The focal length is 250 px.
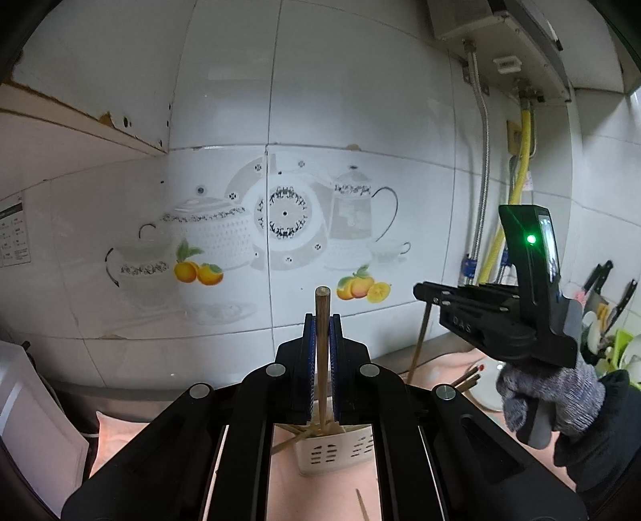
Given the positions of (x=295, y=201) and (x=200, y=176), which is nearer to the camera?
(x=200, y=176)

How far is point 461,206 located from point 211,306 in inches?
18.15

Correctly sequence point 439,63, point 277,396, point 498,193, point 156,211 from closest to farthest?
point 277,396 → point 156,211 → point 439,63 → point 498,193

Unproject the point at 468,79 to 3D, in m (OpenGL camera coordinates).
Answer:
(0.303, 0.375, -0.343)

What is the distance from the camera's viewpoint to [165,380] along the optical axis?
30.5 centimetres

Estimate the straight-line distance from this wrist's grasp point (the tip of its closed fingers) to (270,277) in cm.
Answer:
20.5

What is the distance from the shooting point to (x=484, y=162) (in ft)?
1.127

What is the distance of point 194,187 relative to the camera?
0.839 ft

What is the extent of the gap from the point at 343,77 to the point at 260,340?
1.305ft

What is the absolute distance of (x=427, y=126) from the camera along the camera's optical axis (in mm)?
342

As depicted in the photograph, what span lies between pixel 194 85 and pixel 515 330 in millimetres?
392

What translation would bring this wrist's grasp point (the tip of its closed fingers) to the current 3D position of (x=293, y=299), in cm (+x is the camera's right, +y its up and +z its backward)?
(-4.1, -2.3, -21.5)

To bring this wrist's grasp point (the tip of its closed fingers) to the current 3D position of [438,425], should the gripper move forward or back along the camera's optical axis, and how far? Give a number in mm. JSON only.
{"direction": "back", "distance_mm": 76}

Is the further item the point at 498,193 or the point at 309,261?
the point at 498,193

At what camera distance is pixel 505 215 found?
0.128m

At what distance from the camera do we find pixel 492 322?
0.136 meters

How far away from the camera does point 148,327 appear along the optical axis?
0.906ft

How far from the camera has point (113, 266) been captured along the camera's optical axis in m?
0.238

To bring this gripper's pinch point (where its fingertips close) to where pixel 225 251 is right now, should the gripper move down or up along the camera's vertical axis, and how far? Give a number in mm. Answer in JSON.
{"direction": "up", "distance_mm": 44}

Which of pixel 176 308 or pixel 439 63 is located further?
pixel 439 63

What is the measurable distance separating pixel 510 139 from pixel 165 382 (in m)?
0.887

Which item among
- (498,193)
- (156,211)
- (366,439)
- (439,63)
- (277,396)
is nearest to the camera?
(277,396)

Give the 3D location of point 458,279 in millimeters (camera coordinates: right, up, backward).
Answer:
(290, -43, -468)

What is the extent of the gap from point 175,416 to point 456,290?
24.1cm

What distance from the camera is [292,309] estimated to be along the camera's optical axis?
1.143 ft

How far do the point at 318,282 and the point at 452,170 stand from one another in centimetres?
31.2

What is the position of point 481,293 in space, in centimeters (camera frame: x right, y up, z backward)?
(15.7, -3.4, -20.6)
